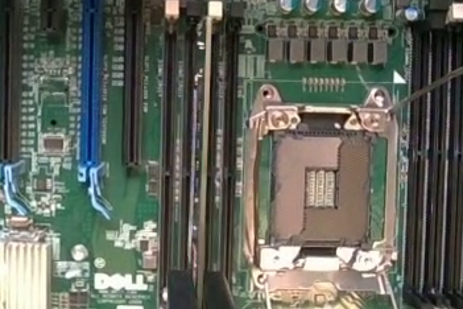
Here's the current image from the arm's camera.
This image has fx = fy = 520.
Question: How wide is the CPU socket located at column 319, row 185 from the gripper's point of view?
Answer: I'd estimate 78 millimetres.

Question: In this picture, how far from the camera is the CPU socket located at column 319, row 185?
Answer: Estimated at 262 millimetres.

